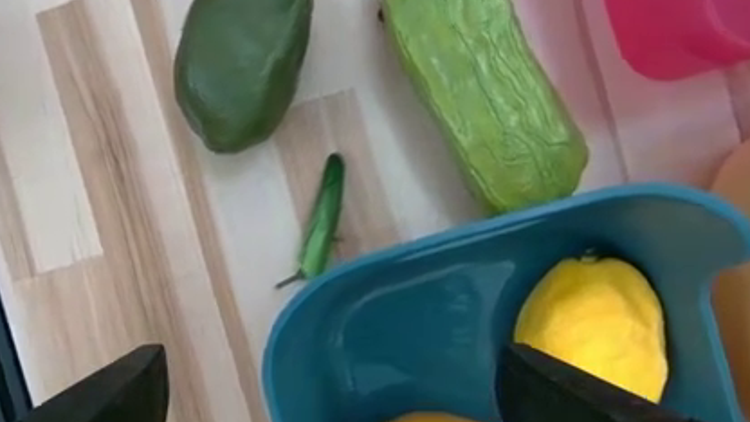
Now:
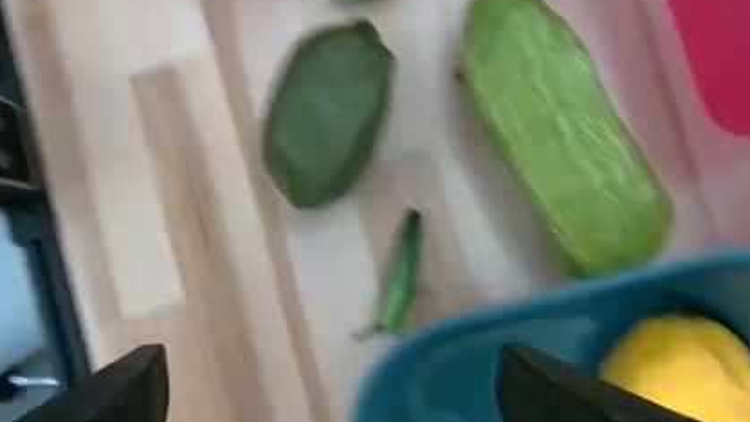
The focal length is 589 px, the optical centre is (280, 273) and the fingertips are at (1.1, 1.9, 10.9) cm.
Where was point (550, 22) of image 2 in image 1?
out of view
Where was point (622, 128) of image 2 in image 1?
[538, 68]
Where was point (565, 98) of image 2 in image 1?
[482, 35]
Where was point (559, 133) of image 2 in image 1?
[476, 72]
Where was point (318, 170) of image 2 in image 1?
[235, 112]
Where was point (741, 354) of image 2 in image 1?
[645, 291]
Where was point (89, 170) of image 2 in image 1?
out of view
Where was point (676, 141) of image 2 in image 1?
[593, 84]
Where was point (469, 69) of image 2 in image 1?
[389, 5]
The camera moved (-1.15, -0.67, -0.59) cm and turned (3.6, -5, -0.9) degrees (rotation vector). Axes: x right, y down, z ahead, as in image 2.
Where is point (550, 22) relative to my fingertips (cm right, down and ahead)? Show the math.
Match in image 1: out of view, so can't triangulate
Depth ≈ 20.4 cm
Right of the camera = (x - centre x) · depth / focal length = (550 - 280) · 20.4 / 589 = 9.4 cm
Down from the camera = (y - centre y) · depth / focal length = (22 - 273) · 20.4 / 589 = -8.7 cm
From the fingertips = (right, down, depth) - fingertips = (9.4, -8.7, 20.4) - (1.1, 1.9, 10.9) = (8.3, -10.6, 9.5) cm
If I closed now, would that point be between the fingertips? no
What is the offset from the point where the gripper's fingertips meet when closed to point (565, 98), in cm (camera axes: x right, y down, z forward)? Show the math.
Match in image 1: (482, 35)
Lens distortion: small
Without the rotation = (482, 35) rotated by (-3.6, 5, 0.9) degrees = (539, 73)
Shift in x = 539 - 565 = -26 px
Pixels from centre = 539 - 280 = 259 px
Depth = (focal length · move right - pixels from centre · move ahead) / shift = (589 · (-1.15) - 259 · (-0.59)) / (-26) = (-677.35 - (-152.81)) / (-26) = -524.54 / (-26) = 20.2 cm
Right of the camera = (x - centre x) · depth / focal length = (565 - 280) · 20.2 / 589 = 9.8 cm
Down from the camera = (y - centre y) · depth / focal length = (98 - 273) · 20.2 / 589 = -6.0 cm
From the fingertips = (right, down, depth) - fingertips = (9.8, -6.0, 20.2) - (1.1, 1.9, 10.9) = (8.7, -7.9, 9.3) cm
If I closed now, would that point be between the fingertips? no
